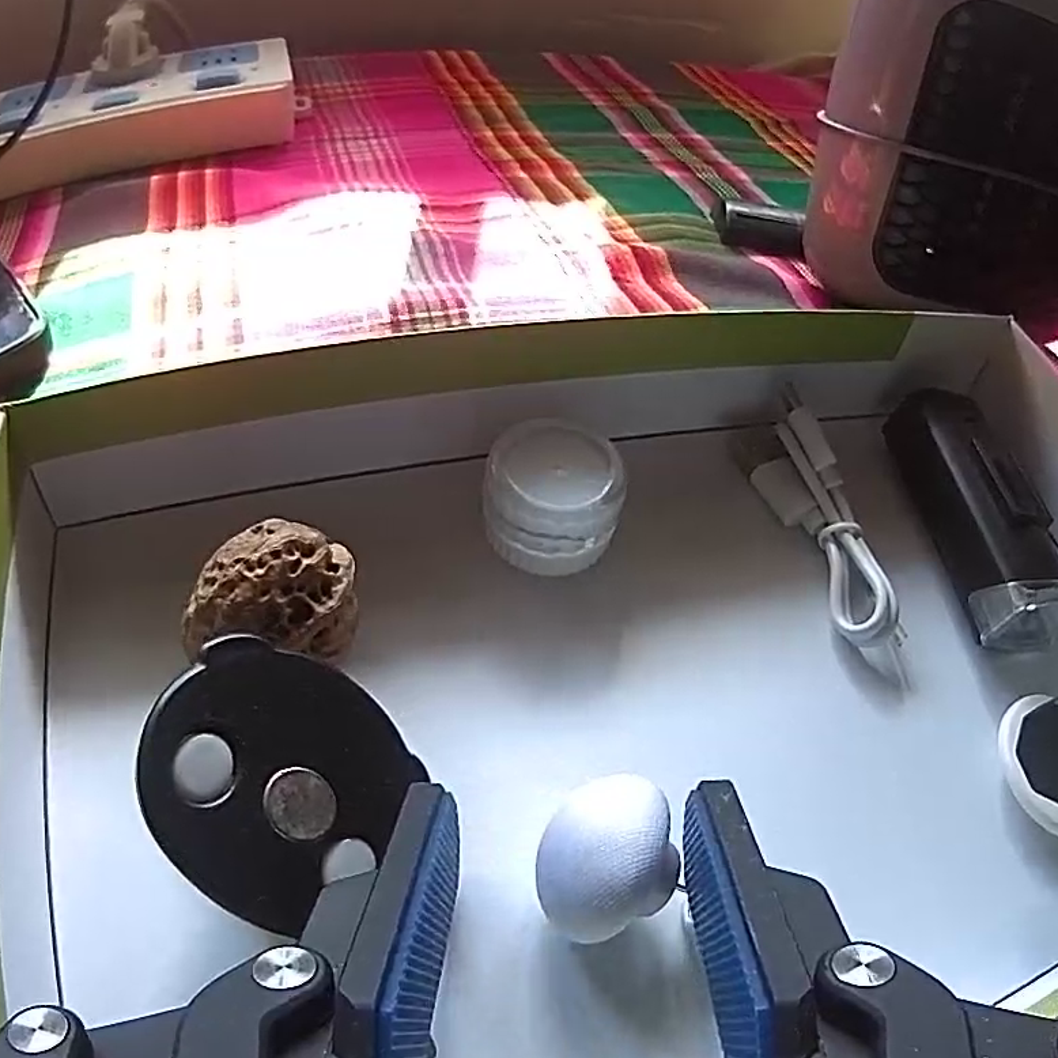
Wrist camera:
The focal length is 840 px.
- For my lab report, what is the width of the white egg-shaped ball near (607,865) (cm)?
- Roughly 2.1 cm
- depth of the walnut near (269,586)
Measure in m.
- Roughly 0.121 m
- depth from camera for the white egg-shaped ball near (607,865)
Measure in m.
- Roughly 0.108 m
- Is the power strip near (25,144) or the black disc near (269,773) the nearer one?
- The black disc
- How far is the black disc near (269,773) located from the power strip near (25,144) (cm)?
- Roughly 27.5 cm
